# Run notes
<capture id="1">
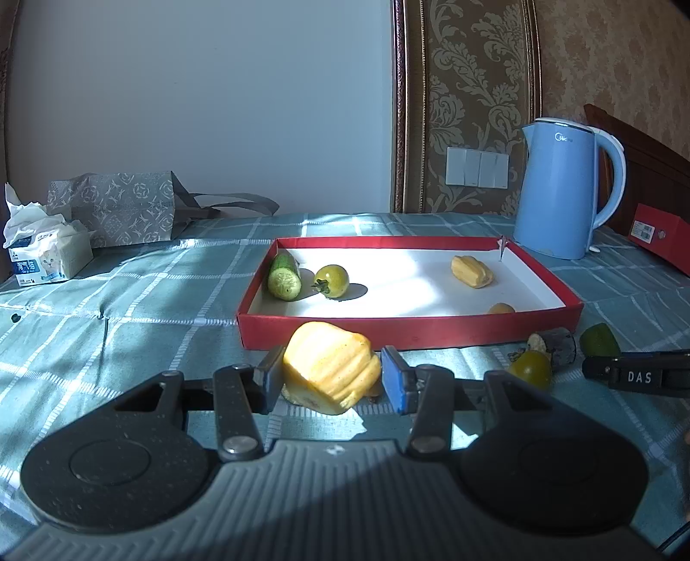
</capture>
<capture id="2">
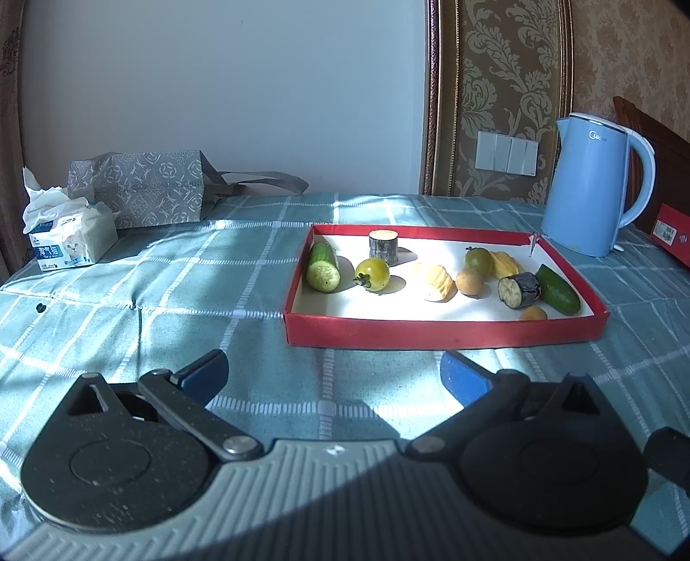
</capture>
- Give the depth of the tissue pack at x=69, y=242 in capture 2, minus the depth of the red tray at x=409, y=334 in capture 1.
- 107 millimeters
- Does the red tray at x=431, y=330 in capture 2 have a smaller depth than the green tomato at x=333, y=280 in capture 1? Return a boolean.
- true
